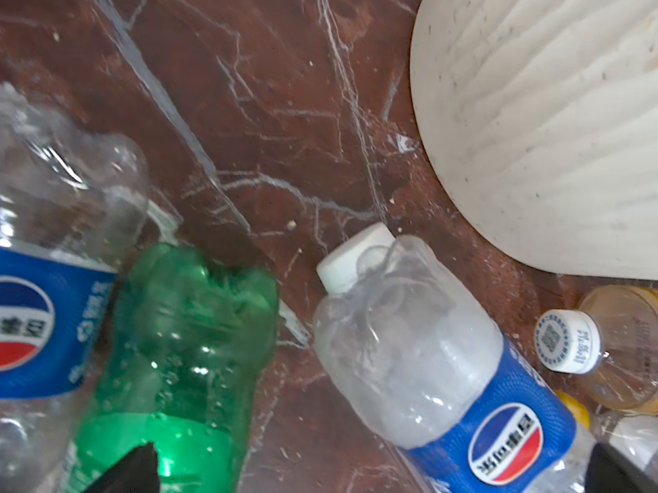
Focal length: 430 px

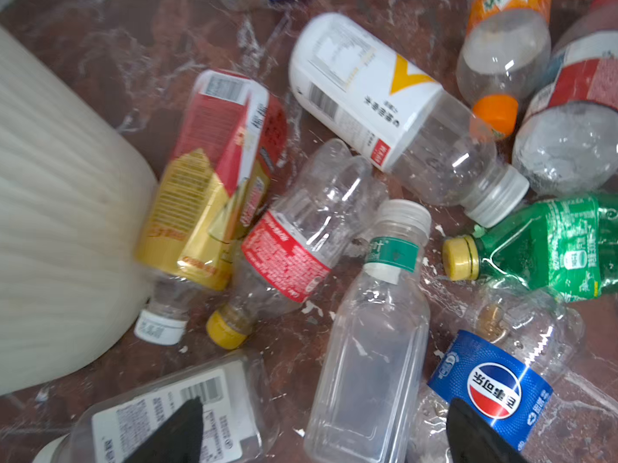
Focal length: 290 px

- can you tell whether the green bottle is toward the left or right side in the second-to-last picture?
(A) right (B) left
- B
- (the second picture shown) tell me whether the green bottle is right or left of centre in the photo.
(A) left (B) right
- B
